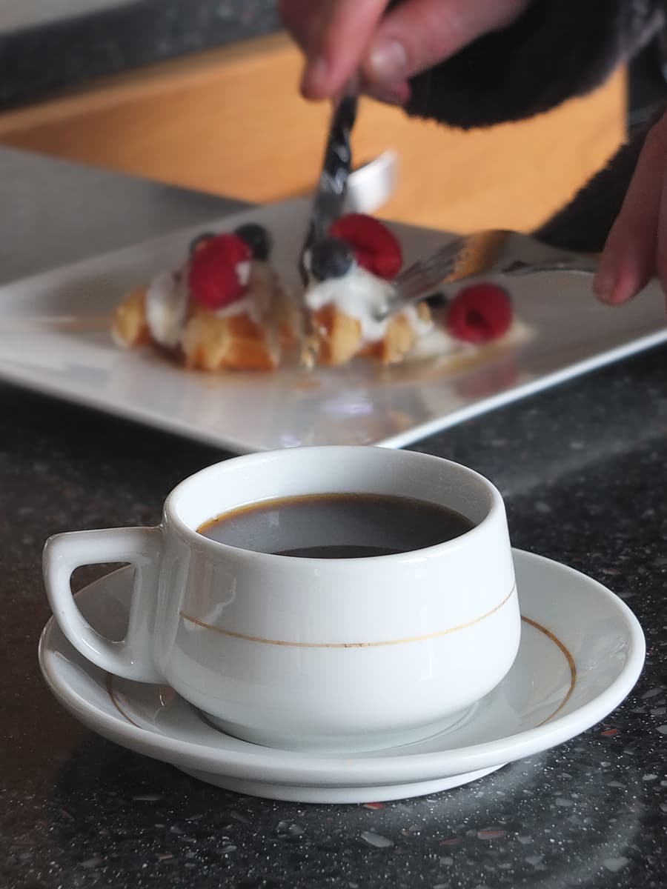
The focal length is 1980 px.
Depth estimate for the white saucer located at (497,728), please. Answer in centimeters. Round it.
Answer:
51 centimeters
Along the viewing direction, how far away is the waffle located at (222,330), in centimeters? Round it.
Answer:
79 centimeters
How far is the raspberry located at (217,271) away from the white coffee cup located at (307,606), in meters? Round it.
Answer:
0.34 meters
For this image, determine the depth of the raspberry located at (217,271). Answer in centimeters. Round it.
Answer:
81 centimeters
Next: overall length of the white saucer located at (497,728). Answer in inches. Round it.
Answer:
6 inches
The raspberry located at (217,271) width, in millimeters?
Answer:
25 millimeters
